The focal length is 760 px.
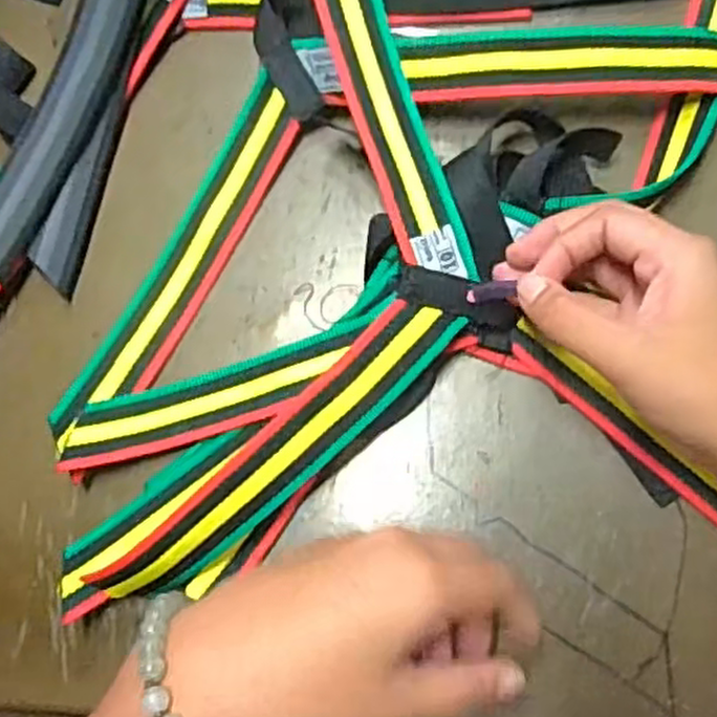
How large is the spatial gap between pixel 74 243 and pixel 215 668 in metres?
0.236

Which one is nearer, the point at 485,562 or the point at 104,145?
the point at 485,562

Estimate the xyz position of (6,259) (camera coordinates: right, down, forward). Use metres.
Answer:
(-0.165, -0.044, 0.377)

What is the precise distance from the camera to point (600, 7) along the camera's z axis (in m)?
0.381

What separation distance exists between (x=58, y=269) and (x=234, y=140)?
10.4 cm

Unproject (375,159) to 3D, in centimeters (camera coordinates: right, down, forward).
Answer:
(0.8, -8.3, 34.0)

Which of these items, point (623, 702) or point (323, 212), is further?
point (323, 212)

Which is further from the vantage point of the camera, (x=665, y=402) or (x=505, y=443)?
(x=505, y=443)

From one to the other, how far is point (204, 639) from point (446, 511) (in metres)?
0.142

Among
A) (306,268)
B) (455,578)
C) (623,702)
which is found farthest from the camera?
(306,268)

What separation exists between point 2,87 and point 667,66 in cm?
31.5

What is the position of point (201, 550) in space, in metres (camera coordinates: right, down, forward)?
(-0.067, 0.084, 0.323)

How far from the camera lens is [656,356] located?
0.891 feet

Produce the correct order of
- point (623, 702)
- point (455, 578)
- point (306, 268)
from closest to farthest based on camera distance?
point (455, 578)
point (623, 702)
point (306, 268)

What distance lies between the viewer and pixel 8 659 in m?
0.348

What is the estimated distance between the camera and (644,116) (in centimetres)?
37.1

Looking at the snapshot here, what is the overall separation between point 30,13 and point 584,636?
16.06 inches

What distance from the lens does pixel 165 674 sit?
226mm

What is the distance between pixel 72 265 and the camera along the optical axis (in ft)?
1.251

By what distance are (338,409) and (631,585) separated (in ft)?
0.502

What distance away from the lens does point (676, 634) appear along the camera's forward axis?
31.6cm

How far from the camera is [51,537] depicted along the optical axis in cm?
36.0

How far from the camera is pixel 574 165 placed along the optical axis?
0.360 meters
